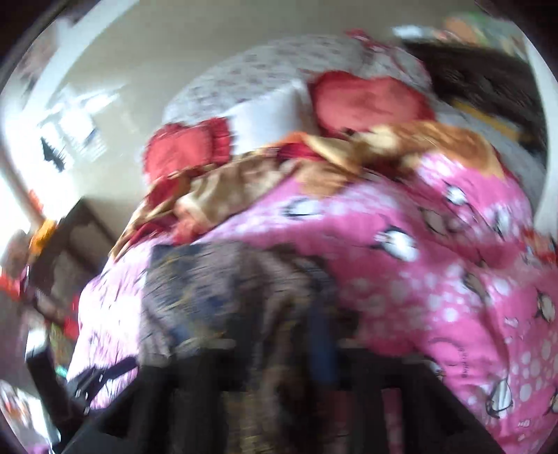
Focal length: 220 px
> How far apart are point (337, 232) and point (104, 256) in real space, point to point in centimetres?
226.9 cm
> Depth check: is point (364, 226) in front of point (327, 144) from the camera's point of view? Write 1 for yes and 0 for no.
1
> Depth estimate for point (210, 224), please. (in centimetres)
31.3 cm
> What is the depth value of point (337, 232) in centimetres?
22.3 cm
